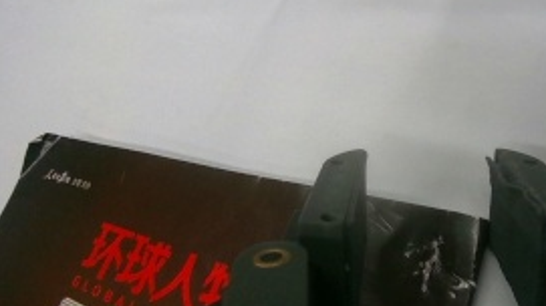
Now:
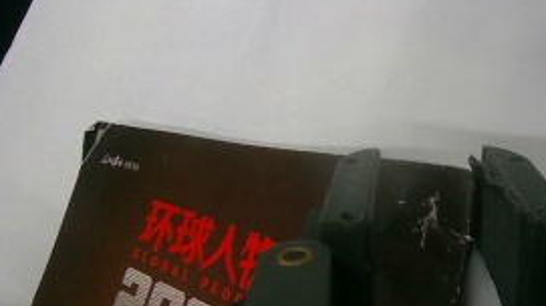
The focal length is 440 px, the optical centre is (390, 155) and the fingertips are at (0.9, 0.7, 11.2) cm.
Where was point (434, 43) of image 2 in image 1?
[438, 96]
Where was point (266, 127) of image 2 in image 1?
[245, 155]
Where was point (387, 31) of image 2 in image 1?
[389, 77]
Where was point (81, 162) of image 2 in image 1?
[20, 176]
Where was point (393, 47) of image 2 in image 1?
[395, 94]
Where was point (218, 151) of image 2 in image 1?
[185, 174]
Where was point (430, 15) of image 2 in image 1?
[435, 68]
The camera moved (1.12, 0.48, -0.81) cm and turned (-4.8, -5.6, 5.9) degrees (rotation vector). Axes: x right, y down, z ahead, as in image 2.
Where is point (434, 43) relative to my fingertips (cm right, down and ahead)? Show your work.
In image 1: (438, 96)
Lens distortion: small
Without the rotation = (438, 96) rotated by (4.8, 5.6, -5.9) degrees = (475, 50)
Disparity in x = 475 - 434 = 41 px
Pixels from centre = 475 - 390 = 85 px
Depth = (focal length × move right - pixels from centre × move ahead) / disparity = (440 × 1.12 - 85 × (-0.81)) / 41 = (492.8 - (-68.85)) / 41 = 561.65 / 41 = 13.7 cm
Right of the camera = (x - centre x) × depth / focal length = (434 - 390) × 13.7 / 440 = 1.4 cm
Down from the camera = (y - centre y) × depth / focal length = (43 - 155) × 13.7 / 440 = -3.5 cm
Offset = (right, down, depth) - fingertips = (1.4, -3.5, 13.7) - (0.9, 0.7, 11.2) = (0.5, -4.2, 2.5) cm
Between the fingers? no
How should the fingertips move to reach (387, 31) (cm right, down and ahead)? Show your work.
In image 1: (389, 77)
Lens distortion: small
Without the rotation = (389, 77) rotated by (4.8, 5.6, -5.9) degrees = (422, 36)
Disparity in x = 422 - 387 = 35 px
Pixels from centre = 422 - 390 = 32 px
Depth = (focal length × move right - pixels from centre × move ahead) / disparity = (440 × 1.12 - 32 × (-0.81)) / 35 = (492.8 - (-25.92)) / 35 = 518.72 / 35 = 14.8 cm
Right of the camera = (x - centre x) × depth / focal length = (387 - 390) × 14.8 / 440 = -0.1 cm
Down from the camera = (y - centre y) × depth / focal length = (31 - 155) × 14.8 / 440 = -4.2 cm
Offset = (right, down, depth) - fingertips = (-0.1, -4.2, 14.8) - (0.9, 0.7, 11.2) = (-1.0, -4.9, 3.6) cm
Between the fingers? no
